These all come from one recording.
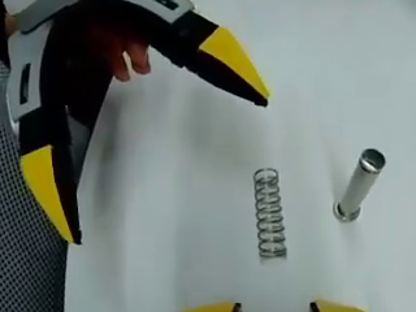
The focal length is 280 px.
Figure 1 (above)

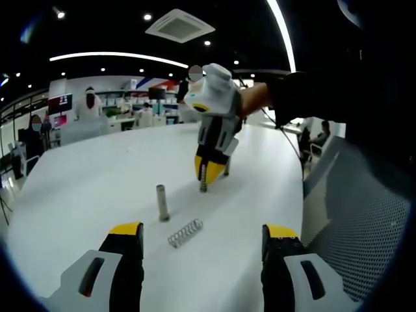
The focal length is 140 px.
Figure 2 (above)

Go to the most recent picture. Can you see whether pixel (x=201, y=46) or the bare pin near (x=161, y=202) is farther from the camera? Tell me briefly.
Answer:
Pixel (x=201, y=46), I'd say.
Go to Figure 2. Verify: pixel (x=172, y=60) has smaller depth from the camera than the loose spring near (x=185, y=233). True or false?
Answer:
false
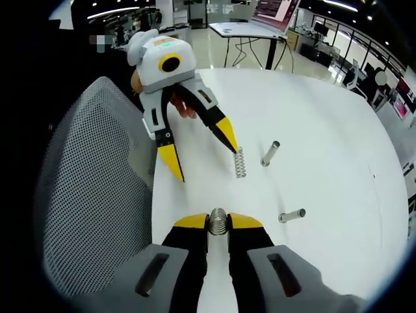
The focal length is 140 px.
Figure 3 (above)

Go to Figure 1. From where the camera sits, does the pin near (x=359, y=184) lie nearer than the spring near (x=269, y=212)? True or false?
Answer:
true
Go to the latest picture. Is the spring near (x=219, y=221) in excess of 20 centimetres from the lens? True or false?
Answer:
false
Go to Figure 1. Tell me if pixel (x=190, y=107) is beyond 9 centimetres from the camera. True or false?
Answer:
true
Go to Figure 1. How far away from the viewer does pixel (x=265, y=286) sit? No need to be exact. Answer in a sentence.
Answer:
I'd say 14 centimetres.
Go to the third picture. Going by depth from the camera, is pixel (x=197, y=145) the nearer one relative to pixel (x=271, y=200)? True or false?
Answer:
false
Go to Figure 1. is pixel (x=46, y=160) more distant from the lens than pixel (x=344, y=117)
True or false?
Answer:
false
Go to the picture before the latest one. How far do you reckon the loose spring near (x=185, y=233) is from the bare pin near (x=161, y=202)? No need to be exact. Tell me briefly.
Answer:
Somewhere around 5 centimetres.
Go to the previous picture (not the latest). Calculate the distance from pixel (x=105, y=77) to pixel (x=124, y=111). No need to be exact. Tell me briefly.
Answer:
Close to 178 centimetres.
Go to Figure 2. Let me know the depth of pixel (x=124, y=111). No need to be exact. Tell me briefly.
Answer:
297 centimetres.
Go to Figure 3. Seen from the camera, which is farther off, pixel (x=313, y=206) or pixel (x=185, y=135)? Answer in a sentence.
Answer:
Pixel (x=185, y=135) is the more distant one.
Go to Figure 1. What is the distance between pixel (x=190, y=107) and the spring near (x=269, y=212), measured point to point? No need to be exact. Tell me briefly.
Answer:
Estimated: 11 centimetres.
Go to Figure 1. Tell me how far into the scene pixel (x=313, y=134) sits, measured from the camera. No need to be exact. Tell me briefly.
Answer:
Roughly 19 centimetres.
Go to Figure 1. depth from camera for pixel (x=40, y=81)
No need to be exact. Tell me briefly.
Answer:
Maybe 13 centimetres.
